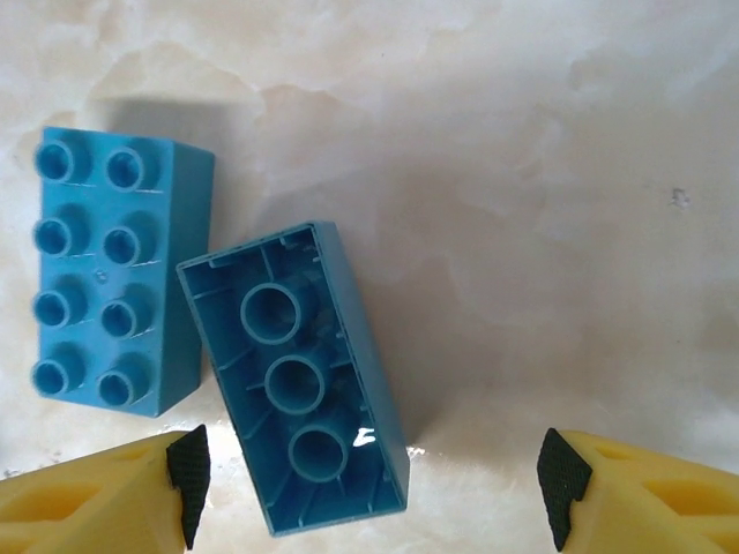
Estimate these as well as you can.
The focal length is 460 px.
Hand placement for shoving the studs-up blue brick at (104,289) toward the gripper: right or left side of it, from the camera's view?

Left.

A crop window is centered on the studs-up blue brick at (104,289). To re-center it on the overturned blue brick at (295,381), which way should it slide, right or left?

Right.

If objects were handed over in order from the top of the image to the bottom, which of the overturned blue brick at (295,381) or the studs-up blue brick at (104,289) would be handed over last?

The overturned blue brick.

